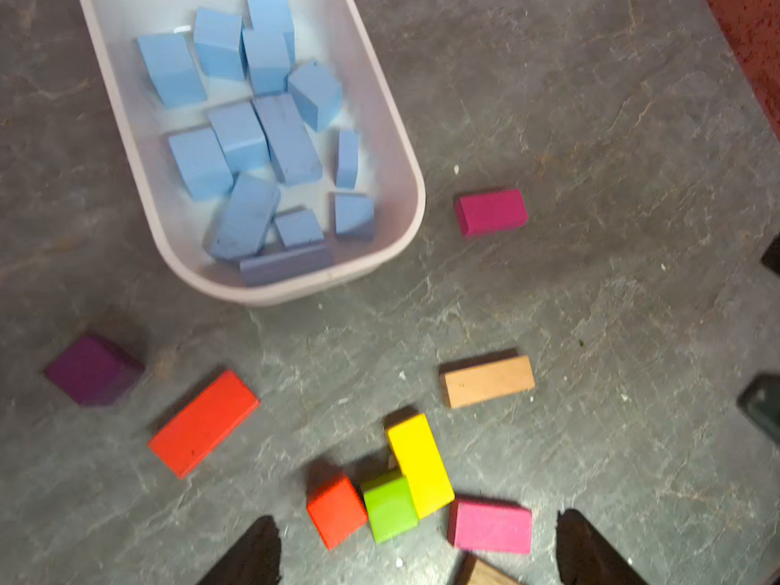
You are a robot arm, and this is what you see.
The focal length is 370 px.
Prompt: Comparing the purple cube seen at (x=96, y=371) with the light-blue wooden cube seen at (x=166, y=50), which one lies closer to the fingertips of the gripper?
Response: the purple cube

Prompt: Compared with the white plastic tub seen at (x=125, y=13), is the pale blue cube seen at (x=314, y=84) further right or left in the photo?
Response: right

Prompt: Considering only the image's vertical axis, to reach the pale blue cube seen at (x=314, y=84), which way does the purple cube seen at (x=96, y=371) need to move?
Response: up

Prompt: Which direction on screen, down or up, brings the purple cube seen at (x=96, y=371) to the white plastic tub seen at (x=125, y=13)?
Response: up

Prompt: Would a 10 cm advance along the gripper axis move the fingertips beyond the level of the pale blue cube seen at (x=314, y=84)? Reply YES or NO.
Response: NO

